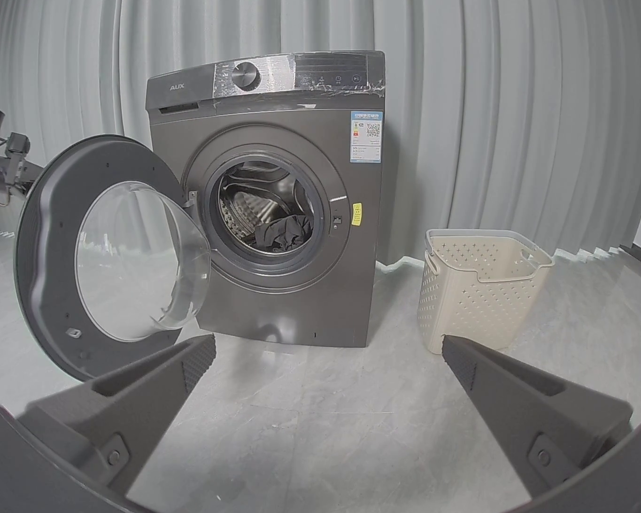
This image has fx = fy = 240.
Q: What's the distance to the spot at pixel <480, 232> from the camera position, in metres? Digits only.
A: 0.788
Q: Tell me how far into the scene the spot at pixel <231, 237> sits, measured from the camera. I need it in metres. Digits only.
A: 0.709
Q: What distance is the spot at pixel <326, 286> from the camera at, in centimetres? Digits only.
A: 67.6
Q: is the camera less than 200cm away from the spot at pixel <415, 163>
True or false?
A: true
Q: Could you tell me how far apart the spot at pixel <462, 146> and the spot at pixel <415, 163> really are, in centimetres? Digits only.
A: 24.0
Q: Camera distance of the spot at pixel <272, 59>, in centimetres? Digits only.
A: 40.4
